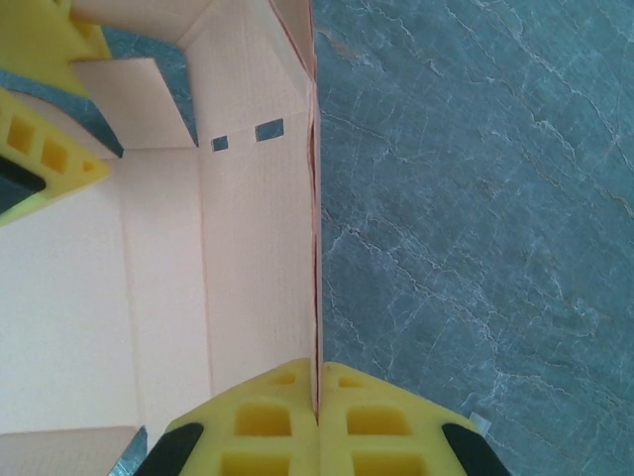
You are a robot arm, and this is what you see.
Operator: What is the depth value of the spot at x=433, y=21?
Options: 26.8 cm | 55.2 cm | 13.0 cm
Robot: 26.8 cm
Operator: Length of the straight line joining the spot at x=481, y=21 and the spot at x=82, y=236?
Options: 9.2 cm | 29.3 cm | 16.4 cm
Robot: 29.3 cm
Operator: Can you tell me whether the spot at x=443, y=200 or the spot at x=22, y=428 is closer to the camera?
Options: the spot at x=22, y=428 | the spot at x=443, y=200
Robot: the spot at x=22, y=428
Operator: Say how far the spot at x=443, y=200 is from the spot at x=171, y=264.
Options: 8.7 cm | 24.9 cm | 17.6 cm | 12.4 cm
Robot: 17.6 cm
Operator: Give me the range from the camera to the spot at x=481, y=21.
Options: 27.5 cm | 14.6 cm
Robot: 27.5 cm
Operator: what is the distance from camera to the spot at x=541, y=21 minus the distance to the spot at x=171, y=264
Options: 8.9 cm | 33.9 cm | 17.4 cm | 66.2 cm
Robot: 8.9 cm
